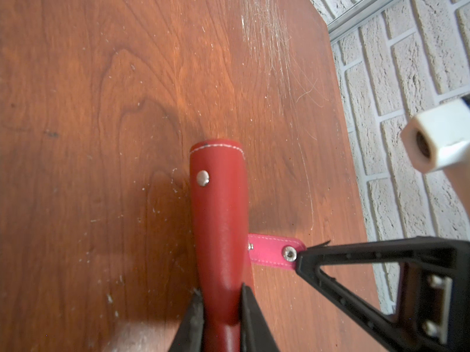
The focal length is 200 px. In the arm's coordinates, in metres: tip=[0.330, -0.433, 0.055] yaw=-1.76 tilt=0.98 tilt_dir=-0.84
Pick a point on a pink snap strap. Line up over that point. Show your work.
Pink snap strap: pixel (269, 252)
Where the gripper would land: (178, 285)
Gap right in the image ≈ 0.056 m
Gap up in the image ≈ 0.017 m
Image right, in the arm's axes = (cos(yaw), sin(yaw)) = (cos(-1.76), sin(-1.76)) = (-0.188, -0.982)
Image up, in the arm's axes = (-sin(yaw), cos(yaw)) = (0.982, -0.188)
Move = gap right · image right + gap up · image up = 0.056 · (-0.188, -0.982) + 0.017 · (0.982, -0.188) = (0.006, -0.058) m
New position = tip + move = (0.330, -0.433) + (0.006, -0.058) = (0.336, -0.491) m
Length of the move = √(0.006² + (-0.058)²) = 0.058 m
Lined up before moving (within 0.02 m)? 0.058 ≥ 0.02, so no
